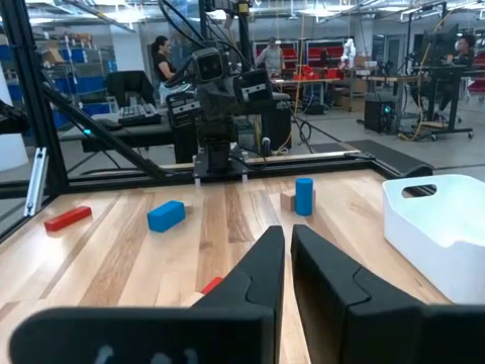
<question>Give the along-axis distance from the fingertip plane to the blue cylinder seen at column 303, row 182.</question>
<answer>42.2 centimeters along the approach axis.</answer>
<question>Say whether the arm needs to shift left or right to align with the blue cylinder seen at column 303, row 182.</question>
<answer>It's right for the blue cylinder seen at column 303, row 182.</answer>
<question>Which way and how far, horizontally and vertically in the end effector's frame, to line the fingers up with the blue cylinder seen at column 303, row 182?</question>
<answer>Shift 6.6 centimeters to the right and 13.7 centimeters down.</answer>
